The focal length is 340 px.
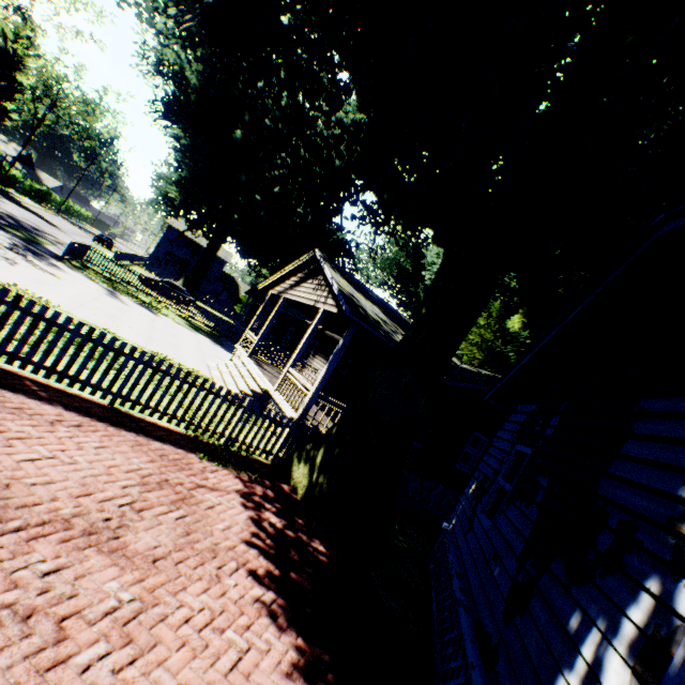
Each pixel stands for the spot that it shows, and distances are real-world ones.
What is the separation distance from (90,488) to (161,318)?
1720 cm

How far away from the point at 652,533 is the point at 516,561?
2.16 metres

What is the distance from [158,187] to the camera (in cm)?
4169

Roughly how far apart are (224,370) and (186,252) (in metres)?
49.4

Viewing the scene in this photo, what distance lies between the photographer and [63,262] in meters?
18.8

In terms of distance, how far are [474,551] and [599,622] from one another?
3.52 m

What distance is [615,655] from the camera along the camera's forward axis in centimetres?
236

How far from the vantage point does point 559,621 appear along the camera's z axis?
3.05 m

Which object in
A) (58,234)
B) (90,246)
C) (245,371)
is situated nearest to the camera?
(245,371)

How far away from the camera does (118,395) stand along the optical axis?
6930mm

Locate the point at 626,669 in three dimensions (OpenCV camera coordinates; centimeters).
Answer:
(185, 213, 223)

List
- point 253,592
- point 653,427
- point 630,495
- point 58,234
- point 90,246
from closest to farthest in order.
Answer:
point 630,495, point 653,427, point 253,592, point 90,246, point 58,234

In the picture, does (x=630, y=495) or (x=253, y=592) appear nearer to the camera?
(x=630, y=495)

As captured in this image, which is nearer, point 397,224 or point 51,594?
point 51,594

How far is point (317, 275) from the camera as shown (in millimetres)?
14539

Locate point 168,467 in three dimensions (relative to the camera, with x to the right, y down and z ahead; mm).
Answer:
(-3059, 2193, 6023)

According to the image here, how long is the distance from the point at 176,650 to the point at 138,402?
499cm

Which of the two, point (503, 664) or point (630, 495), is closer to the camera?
point (630, 495)

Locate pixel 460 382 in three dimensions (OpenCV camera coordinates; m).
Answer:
(4.03, 1.37, 11.67)

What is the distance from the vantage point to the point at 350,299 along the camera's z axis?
1062cm

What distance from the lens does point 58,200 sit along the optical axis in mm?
69875

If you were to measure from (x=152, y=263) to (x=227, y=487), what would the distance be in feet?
168

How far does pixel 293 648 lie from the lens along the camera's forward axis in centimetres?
399
